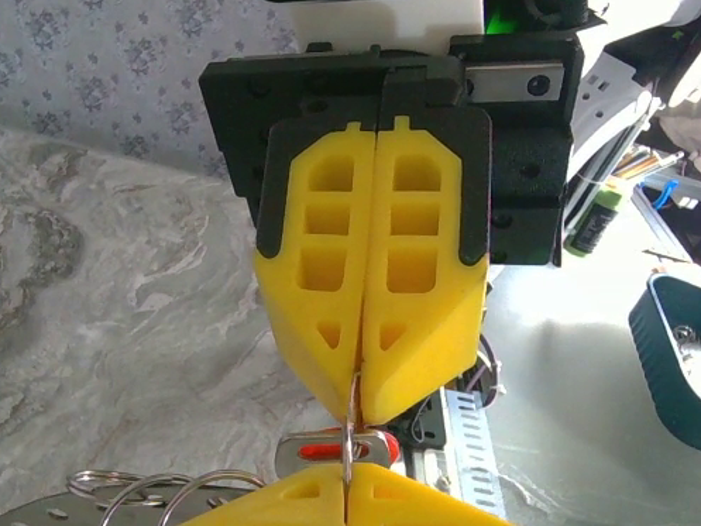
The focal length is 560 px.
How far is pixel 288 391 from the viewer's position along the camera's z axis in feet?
1.604

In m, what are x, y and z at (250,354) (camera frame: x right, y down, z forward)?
(-0.093, 0.085, 0.509)

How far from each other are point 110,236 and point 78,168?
127mm

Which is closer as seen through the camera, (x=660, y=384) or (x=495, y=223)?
(x=495, y=223)

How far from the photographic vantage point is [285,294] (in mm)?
117

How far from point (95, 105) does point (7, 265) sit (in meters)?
0.311

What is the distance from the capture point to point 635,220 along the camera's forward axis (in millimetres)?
998

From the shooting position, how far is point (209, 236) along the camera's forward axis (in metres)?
0.618

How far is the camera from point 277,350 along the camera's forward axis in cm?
52.1

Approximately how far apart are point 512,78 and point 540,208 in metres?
0.039

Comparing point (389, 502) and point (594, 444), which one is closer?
point (389, 502)

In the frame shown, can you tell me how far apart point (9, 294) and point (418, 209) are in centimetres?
47.8

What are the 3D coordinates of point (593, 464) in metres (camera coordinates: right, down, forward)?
(0.234, 0.195, 0.528)

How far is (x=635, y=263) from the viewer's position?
87.0cm

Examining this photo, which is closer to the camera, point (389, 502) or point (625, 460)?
point (389, 502)

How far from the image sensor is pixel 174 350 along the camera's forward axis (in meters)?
0.486

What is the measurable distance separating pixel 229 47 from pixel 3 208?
0.320 m

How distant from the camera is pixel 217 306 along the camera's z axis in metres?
0.541

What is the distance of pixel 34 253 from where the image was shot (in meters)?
0.522

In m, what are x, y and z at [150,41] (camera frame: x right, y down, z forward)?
(-0.245, -0.270, 0.679)

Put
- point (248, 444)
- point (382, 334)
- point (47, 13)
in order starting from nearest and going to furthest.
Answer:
point (382, 334) → point (248, 444) → point (47, 13)

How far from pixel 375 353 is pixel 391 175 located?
0.041m

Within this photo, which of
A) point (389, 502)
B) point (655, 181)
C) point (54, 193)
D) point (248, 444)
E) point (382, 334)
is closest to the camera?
point (389, 502)
